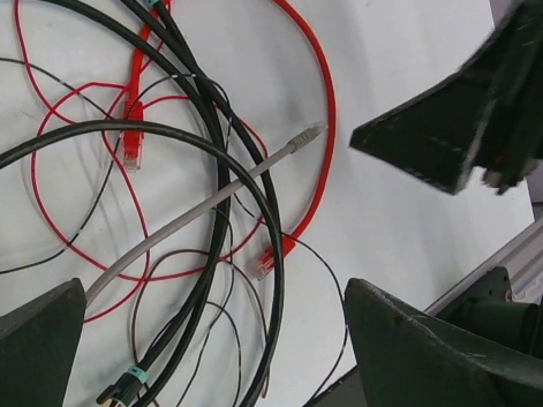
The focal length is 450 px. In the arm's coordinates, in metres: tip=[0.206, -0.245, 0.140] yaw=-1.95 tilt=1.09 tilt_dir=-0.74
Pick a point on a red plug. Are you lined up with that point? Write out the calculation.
Red plug: at (134, 113)
Going straight down, the gripper lands at: (98, 286)
Error right in the image ≈ 0.025 m
Error up in the image ≈ 0.105 m
Image right, in the arm's axes = (cos(yaw), sin(yaw)) = (cos(-1.95), sin(-1.95)) = (-0.370, -0.929)
Image up, in the arm's axes = (-sin(yaw), cos(yaw)) = (0.929, -0.370)
Move = error right · image right + error up · image up = 0.025 · (-0.370, -0.929) + 0.105 · (0.929, -0.370) = (0.088, -0.062) m
New position = tip + move = (0.206, -0.245) + (0.088, -0.062) = (0.294, -0.307) m
Length of the move = √(0.088² + (-0.062)²) = 0.108 m
Lined up (within 0.02 m)? 0.108 ≥ 0.02, so no
